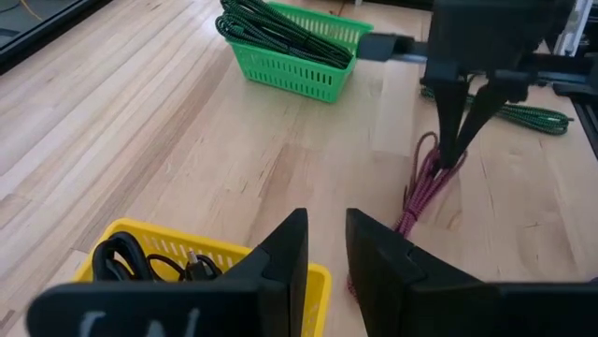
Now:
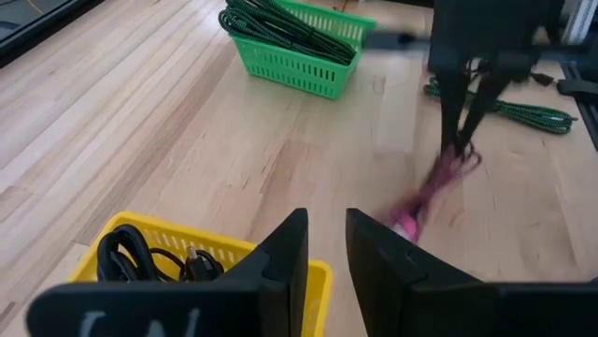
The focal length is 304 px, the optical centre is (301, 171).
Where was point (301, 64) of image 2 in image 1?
[298, 68]
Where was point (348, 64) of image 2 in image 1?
[344, 67]
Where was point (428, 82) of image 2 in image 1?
[425, 87]
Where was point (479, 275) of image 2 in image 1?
[479, 275]
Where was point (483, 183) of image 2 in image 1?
[481, 185]
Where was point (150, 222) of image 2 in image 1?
[149, 228]
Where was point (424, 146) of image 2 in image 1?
[422, 148]
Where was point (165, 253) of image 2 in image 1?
[164, 259]
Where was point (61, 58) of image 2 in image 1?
[59, 65]
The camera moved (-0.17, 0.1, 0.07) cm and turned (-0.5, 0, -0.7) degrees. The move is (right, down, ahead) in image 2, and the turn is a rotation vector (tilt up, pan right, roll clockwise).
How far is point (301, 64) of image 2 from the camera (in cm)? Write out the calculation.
In image 1: (298, 68)
Lens distortion: small
With the camera's turn undone = (298, 68) rotated by (0.5, 0, 0.7) degrees = (299, 65)
Disparity in x = 299 - 301 = -2 px, too small to triangulate
Depth by eye ≈ 34.2 cm
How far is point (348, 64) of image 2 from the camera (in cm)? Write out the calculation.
In image 1: (344, 67)
Lens distortion: small
With the camera's turn undone = (344, 67) rotated by (0.5, 0, 0.7) degrees = (345, 65)
Disparity in x = 345 - 348 = -3 px, too small to triangulate
Depth by eye ≈ 35.2 cm
